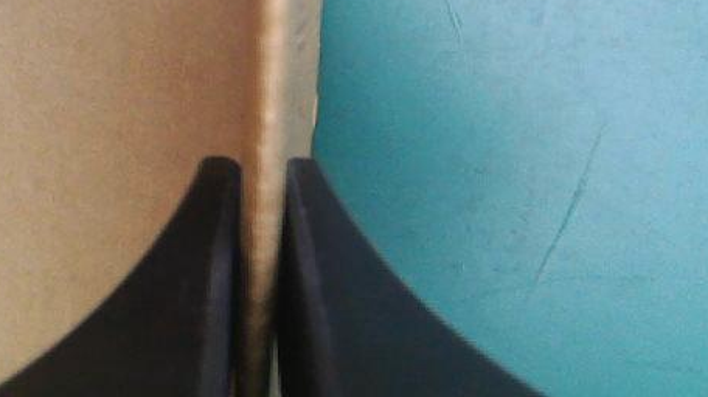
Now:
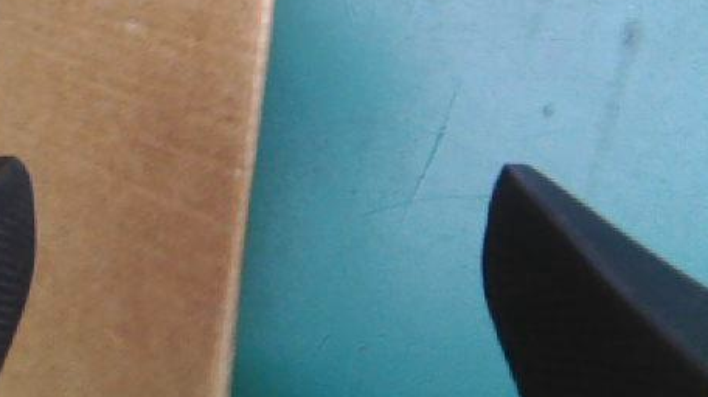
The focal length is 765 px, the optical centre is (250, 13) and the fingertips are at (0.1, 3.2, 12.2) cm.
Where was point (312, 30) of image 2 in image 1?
[404, 47]
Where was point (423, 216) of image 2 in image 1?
[552, 303]
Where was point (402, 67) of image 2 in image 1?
[526, 97]
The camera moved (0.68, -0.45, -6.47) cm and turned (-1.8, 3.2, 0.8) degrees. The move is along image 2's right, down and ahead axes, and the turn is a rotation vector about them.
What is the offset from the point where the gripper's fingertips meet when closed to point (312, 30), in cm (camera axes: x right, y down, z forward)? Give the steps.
Match in image 1: (404, 47)
Lens distortion: small
With the camera's turn undone = (404, 47) rotated by (1.8, -3.2, -0.8) degrees = (360, 21)
Parallax in x = 360 - 312 = 48 px
Pixels from centre = 360 - 250 = 110 px
Depth = (focal length · move right - pixels from centre · move ahead) / parallax = (765 · 0.68 - 110 · (-6.47)) / 48 = (520.2 - (-711.7)) / 48 = 1231.9 / 48 = 25.7 cm
Right of the camera = (x - centre x) · depth / focal length = (312 - 250) · 25.7 / 765 = 2.1 cm
Down from the camera = (y - centre y) · depth / focal length = (30 - 13) · 25.7 / 765 = 0.6 cm
From the fingertips = (right, down, depth) - fingertips = (2.1, 0.6, 25.7) - (0.1, 3.2, 12.2) = (2.0, -2.6, 13.5) cm
Between the fingers? no
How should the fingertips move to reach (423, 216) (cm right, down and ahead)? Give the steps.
Match in image 1: (552, 303)
Lens distortion: small
With the camera's turn undone = (552, 303) rotated by (1.8, -3.2, -0.8) degrees = (504, 267)
Parallax in x = 504 - 423 = 81 px
Pixels from centre = 504 - 250 = 254 px
Depth = (focal length · move right - pixels from centre · move ahead) / parallax = (765 · 0.68 - 254 · (-6.47)) / 81 = (520.2 - (-1643.38)) / 81 = 2163.58 / 81 = 26.7 cm
Right of the camera = (x - centre x) · depth / focal length = (423 - 250) · 26.7 / 765 = 6.0 cm
Down from the camera = (y - centre y) · depth / focal length = (216 - 13) · 26.7 / 765 = 7.1 cm
From the fingertips = (right, down, depth) - fingertips = (6.0, 7.1, 26.7) - (0.1, 3.2, 12.2) = (5.9, 3.9, 14.5) cm
Between the fingers? no
